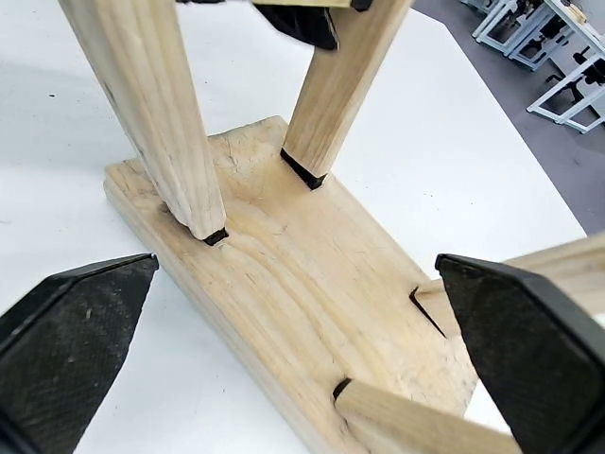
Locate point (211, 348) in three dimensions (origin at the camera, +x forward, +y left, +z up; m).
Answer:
(0.162, 0.049, -0.058)

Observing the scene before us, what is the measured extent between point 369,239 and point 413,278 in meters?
0.046

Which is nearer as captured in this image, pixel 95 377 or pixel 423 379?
pixel 95 377

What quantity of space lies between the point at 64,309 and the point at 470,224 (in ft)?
1.176

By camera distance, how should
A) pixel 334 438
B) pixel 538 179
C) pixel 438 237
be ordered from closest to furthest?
pixel 334 438 → pixel 438 237 → pixel 538 179

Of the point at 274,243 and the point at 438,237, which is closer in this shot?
the point at 274,243

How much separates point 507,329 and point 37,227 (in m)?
0.206

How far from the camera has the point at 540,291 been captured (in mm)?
61

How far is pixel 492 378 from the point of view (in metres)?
0.072

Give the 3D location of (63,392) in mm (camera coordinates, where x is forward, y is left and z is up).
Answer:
(62, 51, -32)

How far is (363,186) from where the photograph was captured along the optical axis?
0.278 meters

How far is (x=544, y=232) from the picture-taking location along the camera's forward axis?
381 mm

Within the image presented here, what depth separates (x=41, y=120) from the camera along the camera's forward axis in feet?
0.584

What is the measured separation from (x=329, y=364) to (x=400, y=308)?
7.1 cm

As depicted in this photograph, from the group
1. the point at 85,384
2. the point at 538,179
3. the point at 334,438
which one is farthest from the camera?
the point at 538,179

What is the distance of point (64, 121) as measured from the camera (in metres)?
0.184

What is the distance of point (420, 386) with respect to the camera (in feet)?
0.595

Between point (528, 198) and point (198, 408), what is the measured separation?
0.478 meters

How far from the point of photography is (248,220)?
18.7 cm

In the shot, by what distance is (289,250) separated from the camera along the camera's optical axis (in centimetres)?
18.8

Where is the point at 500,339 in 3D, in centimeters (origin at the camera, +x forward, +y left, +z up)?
(6.9, -4.8, -2.2)

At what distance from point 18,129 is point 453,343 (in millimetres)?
315

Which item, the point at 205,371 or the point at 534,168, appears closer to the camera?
the point at 205,371
